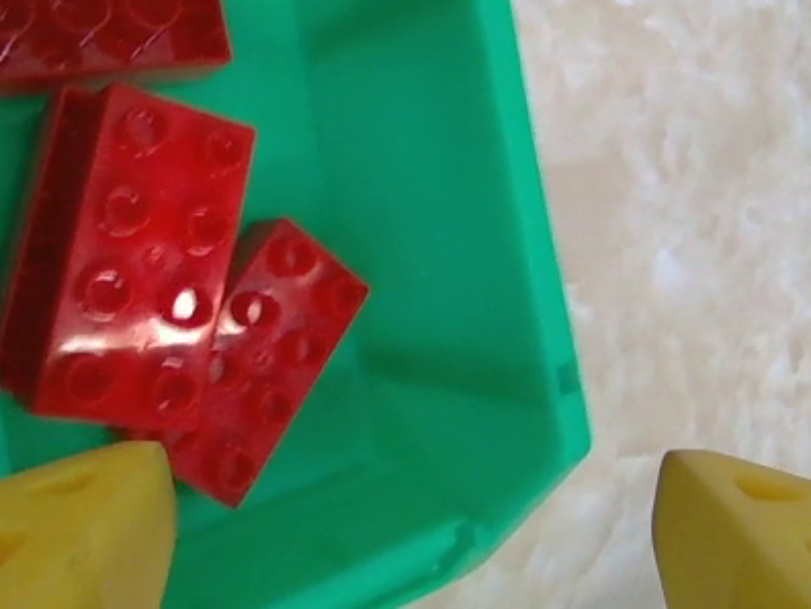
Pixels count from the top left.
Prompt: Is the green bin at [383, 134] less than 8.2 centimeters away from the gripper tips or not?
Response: no

